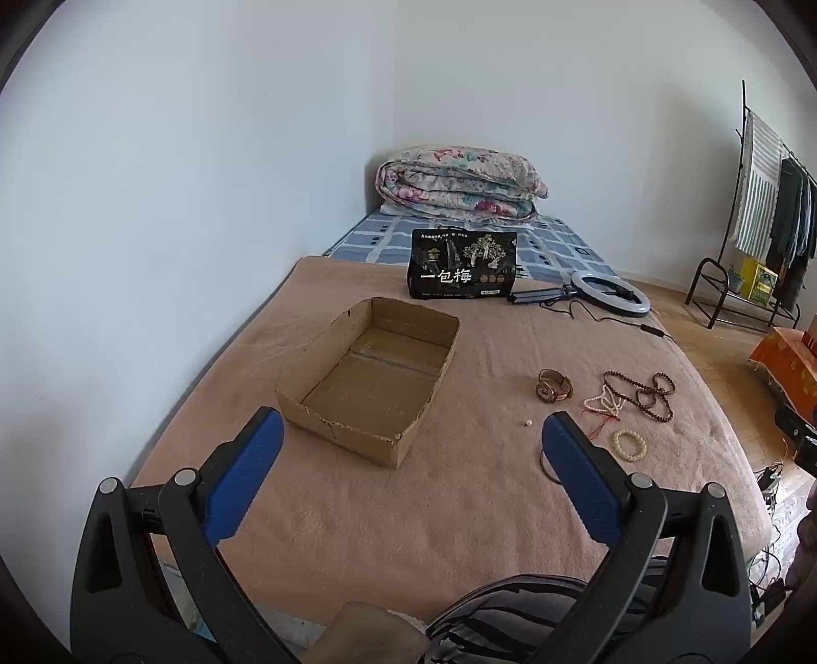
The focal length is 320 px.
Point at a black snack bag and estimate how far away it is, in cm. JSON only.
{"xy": [452, 261], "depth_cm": 64.8}
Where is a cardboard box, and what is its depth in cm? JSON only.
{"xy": [361, 386], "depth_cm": 43.7}
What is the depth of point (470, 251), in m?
0.644
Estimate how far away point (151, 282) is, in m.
0.315
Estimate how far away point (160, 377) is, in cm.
34.5
